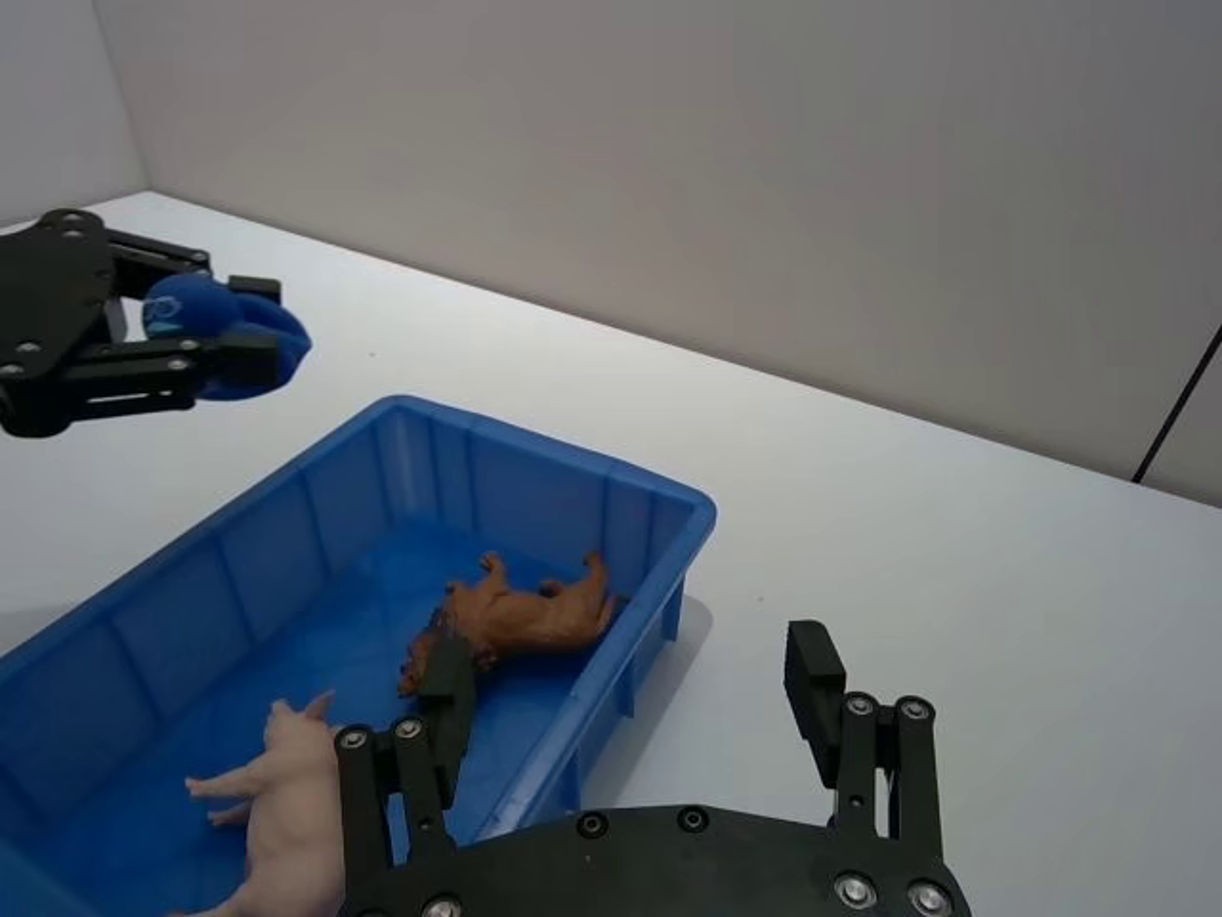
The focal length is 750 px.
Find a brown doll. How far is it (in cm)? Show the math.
Pixel: (503, 621)
Edges: (422, 631), (607, 582)
Apparent size = sqrt((607 - 422)^2 + (631 - 582)^2) = 191 px
Actual size ≈ 8.3 cm
Depth = focal length * actual size / apparent size = 750 * 8.3 / 191 = 32.6 cm
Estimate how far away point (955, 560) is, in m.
0.403
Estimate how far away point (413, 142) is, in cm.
63.2
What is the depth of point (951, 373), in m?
0.501
